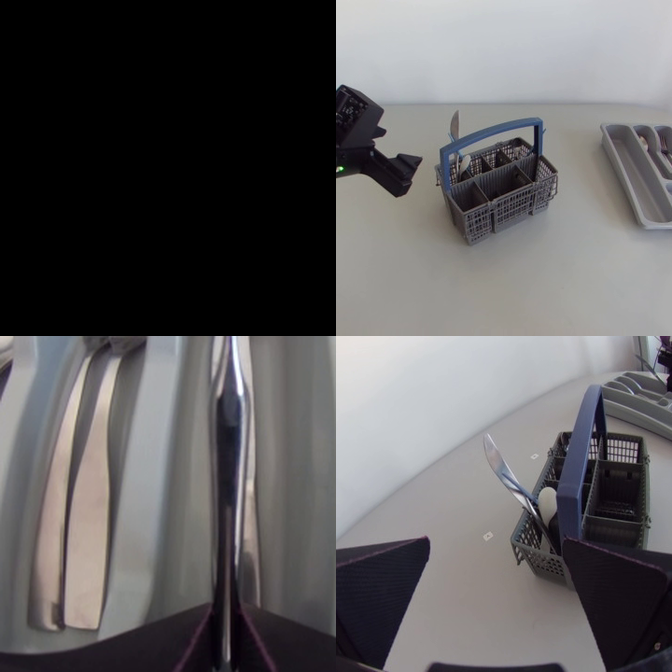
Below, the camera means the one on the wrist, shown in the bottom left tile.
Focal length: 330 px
Input: In terms of distance to the camera, which is greater: the spot at pixel [285, 634] or the spot at pixel [34, 357]? Answer in a sentence.
Output: I'd go with the spot at pixel [34, 357].
Input: Kindly provide the distance between the spot at pixel [285, 634] and the spot at pixel [192, 528]. Tell me briefly.
Output: roughly 7.6 centimeters
Input: Less than 20 centimeters from the camera: is that where the spot at pixel [112, 575] is? (yes/no)
Output: Yes
